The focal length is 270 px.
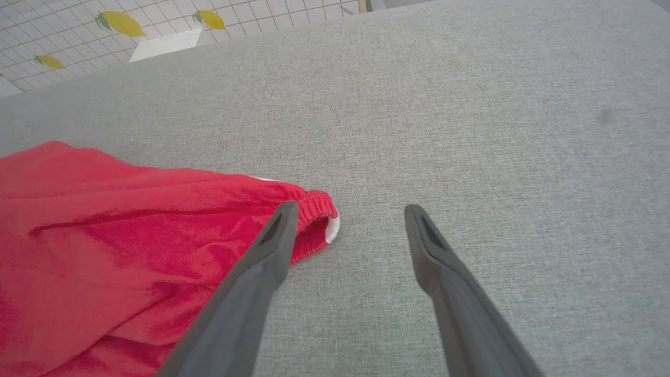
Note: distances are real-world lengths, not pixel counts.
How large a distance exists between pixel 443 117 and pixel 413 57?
77 mm

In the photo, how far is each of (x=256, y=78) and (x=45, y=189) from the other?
20.5 cm

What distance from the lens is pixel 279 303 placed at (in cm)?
16.6

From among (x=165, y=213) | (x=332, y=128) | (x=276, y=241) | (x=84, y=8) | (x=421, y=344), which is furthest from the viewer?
(x=84, y=8)

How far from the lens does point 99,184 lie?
212 mm

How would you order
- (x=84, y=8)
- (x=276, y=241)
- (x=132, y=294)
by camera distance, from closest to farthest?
1. (x=276, y=241)
2. (x=132, y=294)
3. (x=84, y=8)

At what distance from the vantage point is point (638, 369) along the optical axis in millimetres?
125

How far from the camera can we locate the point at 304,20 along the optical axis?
0.764 m

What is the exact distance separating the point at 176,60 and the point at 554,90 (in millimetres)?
391

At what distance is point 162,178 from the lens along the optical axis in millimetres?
207

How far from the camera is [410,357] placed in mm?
144

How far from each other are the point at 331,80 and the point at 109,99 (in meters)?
0.261

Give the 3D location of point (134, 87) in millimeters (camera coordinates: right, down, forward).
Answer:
(-229, -116, 309)

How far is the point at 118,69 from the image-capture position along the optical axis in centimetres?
34.5

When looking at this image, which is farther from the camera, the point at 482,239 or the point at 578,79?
the point at 578,79

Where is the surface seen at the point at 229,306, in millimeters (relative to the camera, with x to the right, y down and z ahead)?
(-25, 28, 66)

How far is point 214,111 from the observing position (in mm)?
255

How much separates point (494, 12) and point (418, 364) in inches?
12.65

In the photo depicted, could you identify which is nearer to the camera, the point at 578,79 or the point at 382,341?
the point at 382,341

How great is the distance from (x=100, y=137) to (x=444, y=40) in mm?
351

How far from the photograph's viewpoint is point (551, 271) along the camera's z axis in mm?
150

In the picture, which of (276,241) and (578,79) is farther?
(578,79)

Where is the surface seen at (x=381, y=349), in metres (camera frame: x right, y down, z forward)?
(0.026, 0.088, 0.148)
